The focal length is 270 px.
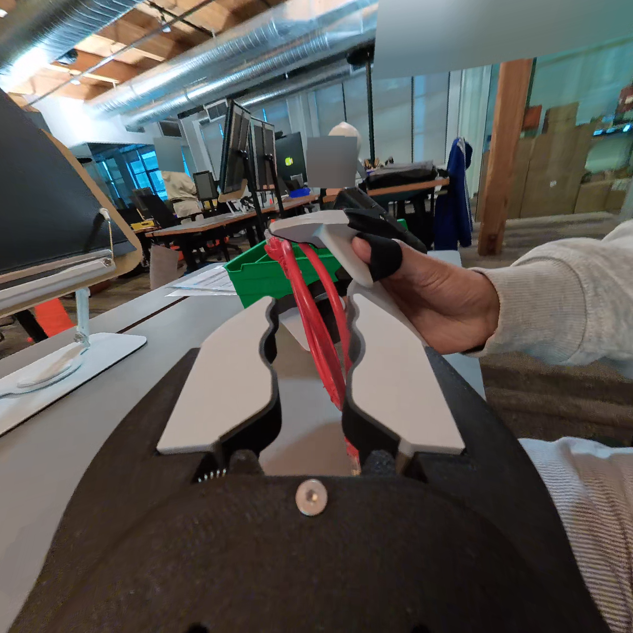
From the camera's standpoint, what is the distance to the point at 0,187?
317 millimetres

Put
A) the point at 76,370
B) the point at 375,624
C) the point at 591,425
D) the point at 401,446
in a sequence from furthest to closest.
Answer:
the point at 591,425, the point at 76,370, the point at 401,446, the point at 375,624

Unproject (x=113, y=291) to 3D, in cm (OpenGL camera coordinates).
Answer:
(-284.1, 34.8, -371.8)

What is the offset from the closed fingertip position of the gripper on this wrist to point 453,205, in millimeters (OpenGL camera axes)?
(920, 736, -1640)

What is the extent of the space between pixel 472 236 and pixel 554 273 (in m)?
3.620

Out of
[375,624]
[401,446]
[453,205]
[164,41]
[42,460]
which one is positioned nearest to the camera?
[375,624]

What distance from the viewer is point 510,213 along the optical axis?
352.0cm

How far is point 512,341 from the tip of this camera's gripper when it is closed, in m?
0.161

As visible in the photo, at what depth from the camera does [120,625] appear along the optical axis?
0.121ft

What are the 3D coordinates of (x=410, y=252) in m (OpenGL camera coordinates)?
(0.065, 0.045, -0.184)

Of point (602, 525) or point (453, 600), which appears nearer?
point (453, 600)

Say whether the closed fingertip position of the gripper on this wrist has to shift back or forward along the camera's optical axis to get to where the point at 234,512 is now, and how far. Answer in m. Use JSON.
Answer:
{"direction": "back", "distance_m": 0.096}

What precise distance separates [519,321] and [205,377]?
0.216 metres

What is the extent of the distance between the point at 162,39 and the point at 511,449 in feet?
22.448

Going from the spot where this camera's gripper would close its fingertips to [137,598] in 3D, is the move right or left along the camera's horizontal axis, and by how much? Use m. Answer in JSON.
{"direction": "left", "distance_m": 0.025}

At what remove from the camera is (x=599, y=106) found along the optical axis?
3.550m

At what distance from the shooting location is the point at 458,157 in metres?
1.701

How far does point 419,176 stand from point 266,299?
1.731m

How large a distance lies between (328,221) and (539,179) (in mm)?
4481

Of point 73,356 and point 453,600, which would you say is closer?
point 453,600

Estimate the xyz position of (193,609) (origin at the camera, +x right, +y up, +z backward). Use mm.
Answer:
(-18, -42, -38)

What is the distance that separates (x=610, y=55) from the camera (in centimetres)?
340.5

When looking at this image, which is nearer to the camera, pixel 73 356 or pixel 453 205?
pixel 73 356

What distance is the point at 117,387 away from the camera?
34.2 centimetres

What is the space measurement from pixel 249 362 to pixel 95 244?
0.425m

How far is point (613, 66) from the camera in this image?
3.427 metres

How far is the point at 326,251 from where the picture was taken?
0.534 m
